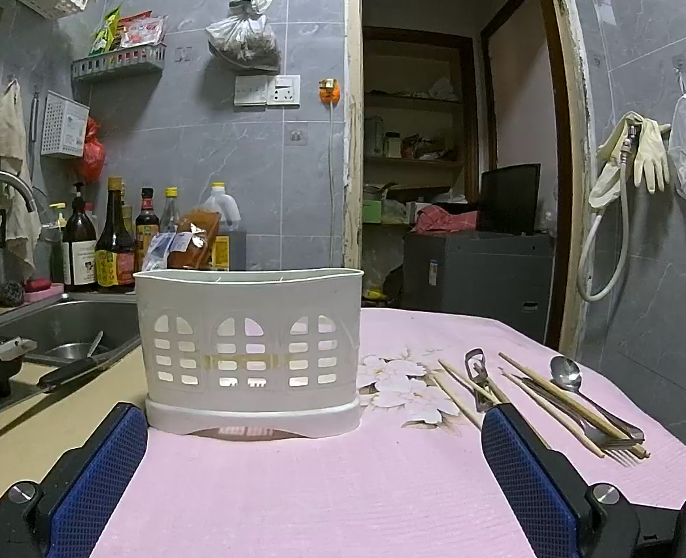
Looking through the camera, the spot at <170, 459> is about 24.9 cm away.
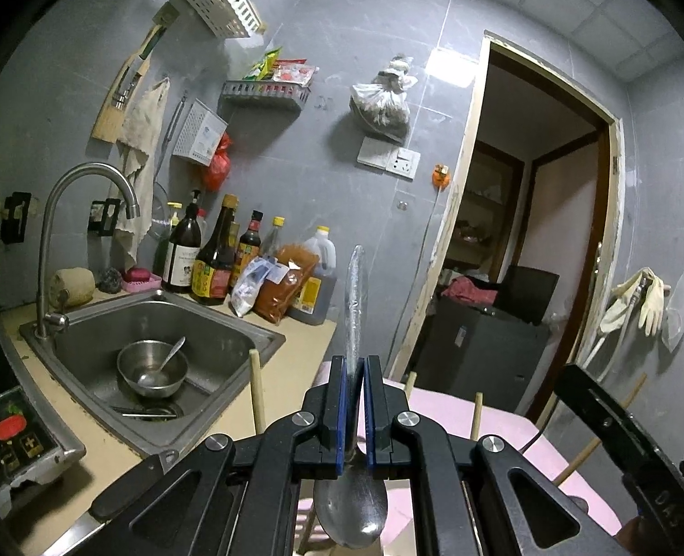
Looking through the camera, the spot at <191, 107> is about 56.3 cm away.
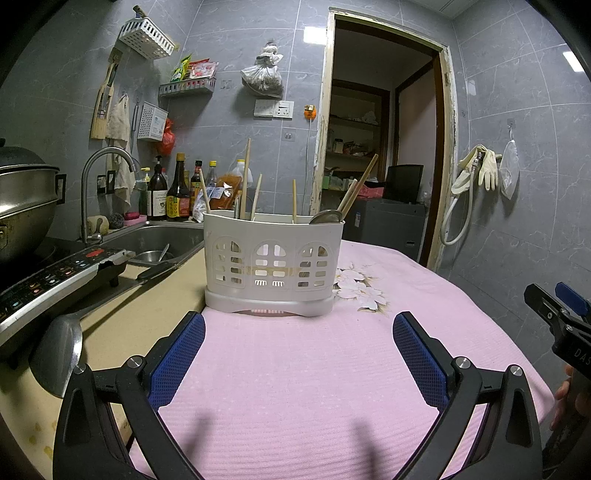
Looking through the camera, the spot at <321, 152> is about 94.3 cm away.
